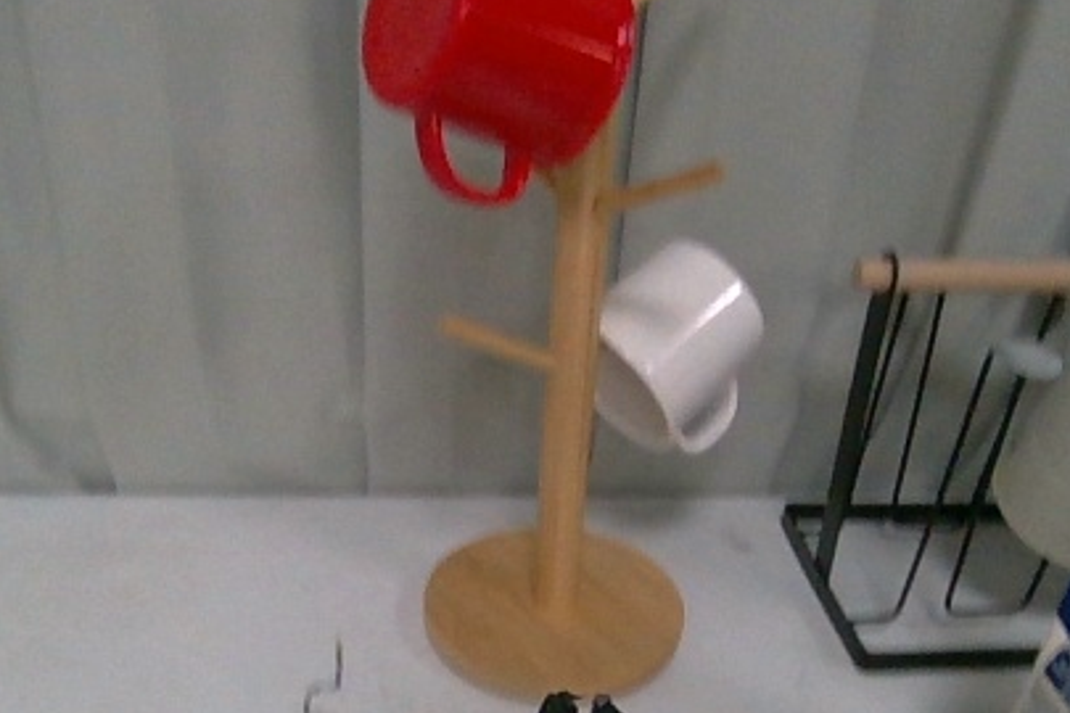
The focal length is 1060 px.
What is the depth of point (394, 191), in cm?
48.6
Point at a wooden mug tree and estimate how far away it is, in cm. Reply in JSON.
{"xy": [553, 608], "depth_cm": 50.7}
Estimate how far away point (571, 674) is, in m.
0.474
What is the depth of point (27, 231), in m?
0.511
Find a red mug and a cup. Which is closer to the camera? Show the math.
Red mug: pixel (495, 30), depth ≈ 33.2 cm
Cup: pixel (682, 320), depth ≈ 44.9 cm
Comparison: 33.2 < 44.9
Closer: red mug
